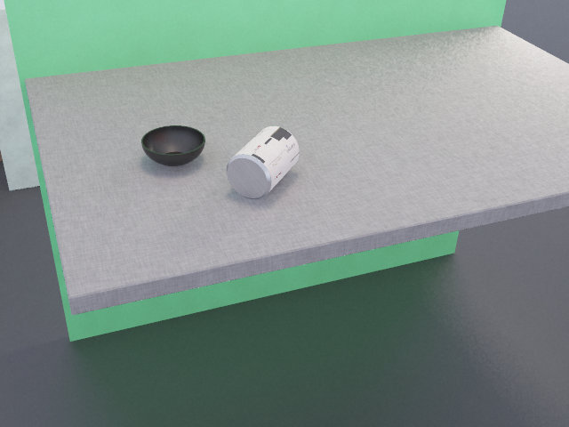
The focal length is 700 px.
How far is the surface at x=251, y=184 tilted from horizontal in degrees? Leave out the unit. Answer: 90
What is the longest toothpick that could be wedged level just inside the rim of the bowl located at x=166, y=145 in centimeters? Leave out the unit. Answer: 9.6
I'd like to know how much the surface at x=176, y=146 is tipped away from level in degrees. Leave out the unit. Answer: 37
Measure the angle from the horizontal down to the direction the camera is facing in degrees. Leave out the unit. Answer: 34
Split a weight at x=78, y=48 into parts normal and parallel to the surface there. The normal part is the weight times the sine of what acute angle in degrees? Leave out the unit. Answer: 0
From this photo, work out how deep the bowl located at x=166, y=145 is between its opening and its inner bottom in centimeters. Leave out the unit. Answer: 3.4
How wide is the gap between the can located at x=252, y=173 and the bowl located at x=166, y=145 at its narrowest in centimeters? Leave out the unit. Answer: 7.1
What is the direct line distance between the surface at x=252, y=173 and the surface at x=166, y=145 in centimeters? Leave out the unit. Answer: 21.1
